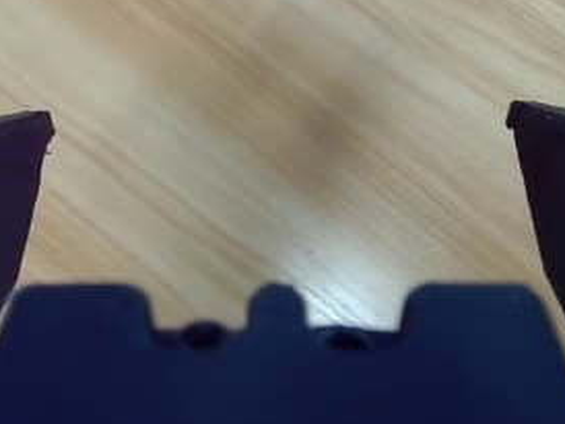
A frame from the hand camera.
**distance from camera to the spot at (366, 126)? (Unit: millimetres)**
Roughly 316 millimetres.

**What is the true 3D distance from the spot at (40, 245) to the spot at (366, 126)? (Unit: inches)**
Roughly 7.0 inches.

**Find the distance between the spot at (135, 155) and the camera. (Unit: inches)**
Roughly 12.3 inches.

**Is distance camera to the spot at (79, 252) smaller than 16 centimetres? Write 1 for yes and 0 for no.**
0

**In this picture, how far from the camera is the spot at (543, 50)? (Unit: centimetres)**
Roughly 31.9 centimetres.

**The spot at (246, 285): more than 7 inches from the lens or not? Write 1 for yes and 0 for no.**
1

